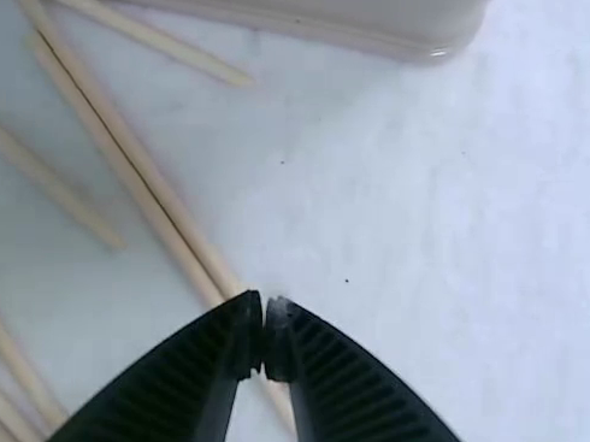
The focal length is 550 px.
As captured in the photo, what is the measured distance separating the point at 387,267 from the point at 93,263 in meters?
0.10

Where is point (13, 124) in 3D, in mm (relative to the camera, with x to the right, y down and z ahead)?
(-93, -32, 180)

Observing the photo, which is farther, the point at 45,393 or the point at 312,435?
the point at 45,393

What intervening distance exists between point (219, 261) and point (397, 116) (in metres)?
0.07

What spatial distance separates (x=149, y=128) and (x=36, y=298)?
6.7 centimetres

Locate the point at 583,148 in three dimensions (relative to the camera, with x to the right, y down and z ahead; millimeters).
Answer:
(93, -23, 182)

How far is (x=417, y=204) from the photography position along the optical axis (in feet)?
0.59

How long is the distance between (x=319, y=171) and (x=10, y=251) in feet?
0.34

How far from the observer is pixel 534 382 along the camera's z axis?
0.585 ft

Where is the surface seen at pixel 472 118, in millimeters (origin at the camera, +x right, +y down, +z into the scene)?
(58, -33, 182)

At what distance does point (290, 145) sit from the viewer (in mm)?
180

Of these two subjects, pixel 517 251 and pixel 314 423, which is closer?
pixel 314 423

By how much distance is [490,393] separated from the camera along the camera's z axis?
0.18 m

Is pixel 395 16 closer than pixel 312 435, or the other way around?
pixel 312 435

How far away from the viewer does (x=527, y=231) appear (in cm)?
18.0

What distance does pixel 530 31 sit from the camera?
0.18 metres

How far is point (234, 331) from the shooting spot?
119 millimetres

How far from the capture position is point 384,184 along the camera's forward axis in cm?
18.0

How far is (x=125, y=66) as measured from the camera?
0.18 metres

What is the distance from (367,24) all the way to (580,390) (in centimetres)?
13.5
